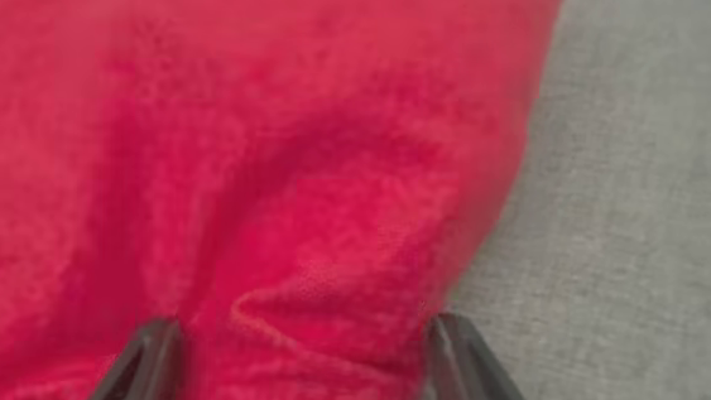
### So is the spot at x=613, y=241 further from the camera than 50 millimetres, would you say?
Yes.

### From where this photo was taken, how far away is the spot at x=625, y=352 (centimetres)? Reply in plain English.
From where the picture was taken, the spot at x=625, y=352 is about 10.5 centimetres away.

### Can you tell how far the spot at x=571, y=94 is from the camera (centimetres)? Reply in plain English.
The range from the camera to the spot at x=571, y=94 is 13.9 centimetres.

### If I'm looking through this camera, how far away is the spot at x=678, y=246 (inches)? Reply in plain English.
Measured from the camera, the spot at x=678, y=246 is 4.5 inches away.

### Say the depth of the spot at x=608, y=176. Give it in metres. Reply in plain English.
The depth of the spot at x=608, y=176 is 0.126 metres.

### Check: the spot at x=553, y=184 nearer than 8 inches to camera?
Yes.

